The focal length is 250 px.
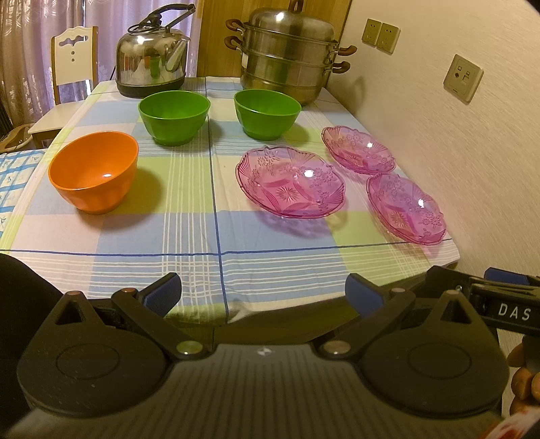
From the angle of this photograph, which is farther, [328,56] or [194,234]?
[328,56]

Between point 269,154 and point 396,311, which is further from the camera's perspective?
point 269,154

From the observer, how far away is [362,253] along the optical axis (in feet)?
1.218

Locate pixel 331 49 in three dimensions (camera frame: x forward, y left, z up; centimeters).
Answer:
(58.5, -19.0, 46.2)

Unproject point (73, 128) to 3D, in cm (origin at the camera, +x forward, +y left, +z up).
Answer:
(47.2, 47.7, 21.3)

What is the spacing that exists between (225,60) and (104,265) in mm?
783

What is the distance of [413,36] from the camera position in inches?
17.71

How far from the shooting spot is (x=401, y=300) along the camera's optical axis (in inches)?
3.21

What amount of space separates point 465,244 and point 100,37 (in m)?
2.045

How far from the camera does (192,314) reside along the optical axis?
0.901 feet

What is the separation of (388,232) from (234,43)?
0.733 m

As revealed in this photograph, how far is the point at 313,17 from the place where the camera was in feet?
1.755

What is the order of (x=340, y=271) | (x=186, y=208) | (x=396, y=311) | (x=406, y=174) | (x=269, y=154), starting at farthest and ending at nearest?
1. (x=406, y=174)
2. (x=269, y=154)
3. (x=186, y=208)
4. (x=340, y=271)
5. (x=396, y=311)

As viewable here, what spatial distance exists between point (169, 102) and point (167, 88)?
0.602 feet

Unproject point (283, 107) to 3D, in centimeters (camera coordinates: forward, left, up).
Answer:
(57.4, -4.6, 25.7)

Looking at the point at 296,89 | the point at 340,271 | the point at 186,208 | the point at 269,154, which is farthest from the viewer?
the point at 296,89

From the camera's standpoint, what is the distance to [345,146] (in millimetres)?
588

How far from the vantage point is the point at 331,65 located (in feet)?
2.096

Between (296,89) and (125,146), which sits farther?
(296,89)

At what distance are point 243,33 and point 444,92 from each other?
567mm

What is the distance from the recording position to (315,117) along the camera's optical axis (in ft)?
2.247

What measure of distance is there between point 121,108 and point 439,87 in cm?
80.3

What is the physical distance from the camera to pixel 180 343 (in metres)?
0.060
